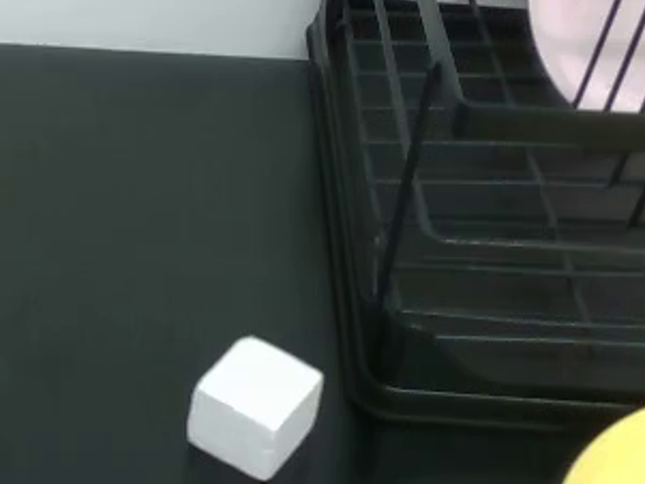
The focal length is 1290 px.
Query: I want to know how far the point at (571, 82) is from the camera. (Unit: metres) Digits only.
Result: 0.609
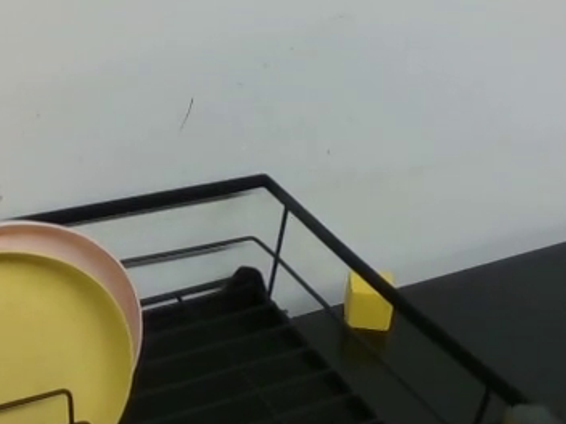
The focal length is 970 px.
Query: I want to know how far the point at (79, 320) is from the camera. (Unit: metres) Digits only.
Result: 0.563
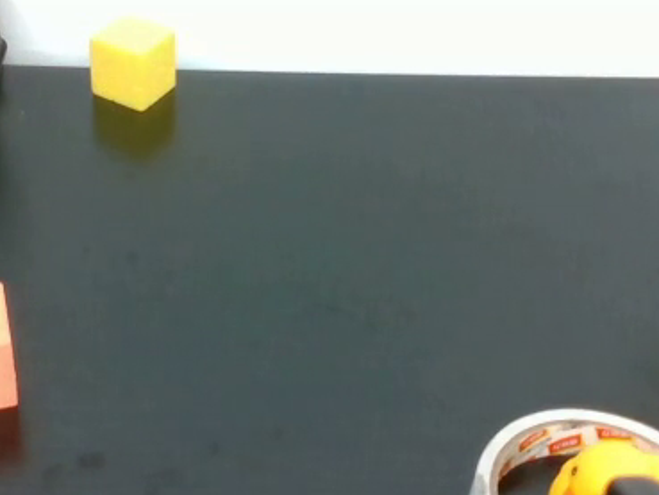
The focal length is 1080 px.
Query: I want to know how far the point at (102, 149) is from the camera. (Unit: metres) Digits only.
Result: 0.564
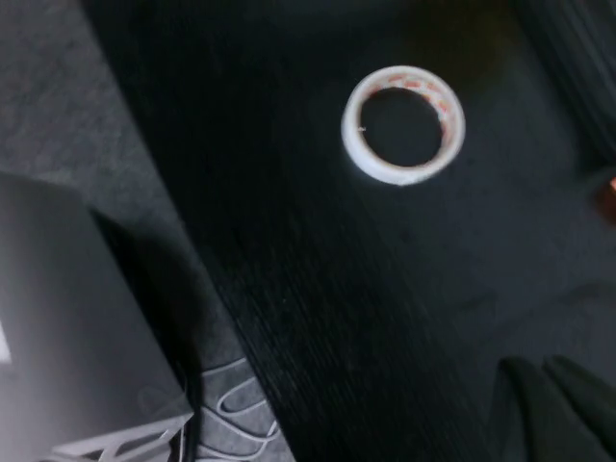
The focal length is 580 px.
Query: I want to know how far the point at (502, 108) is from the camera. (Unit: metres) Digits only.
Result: 0.494
